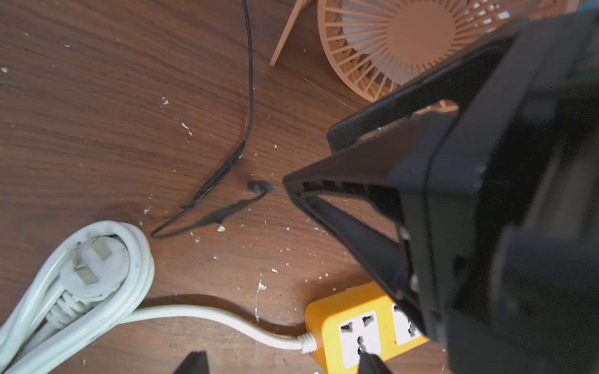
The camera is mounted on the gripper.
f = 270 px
Question: From the camera, how far is the surface at <268, 53>?
Answer: About 23.7 centimeters.

Question: From the camera, how far is the surface at <363, 320>?
Answer: About 22.5 centimeters.

Question: From the camera, how far is the surface at <146, 83>?
Answer: About 19.1 centimeters.

Question: From the camera, how far is the surface at <118, 154>?
Answer: About 18.0 centimeters.

Question: From the camera, how far is the surface at <224, 184>?
Answer: About 21.2 centimeters.

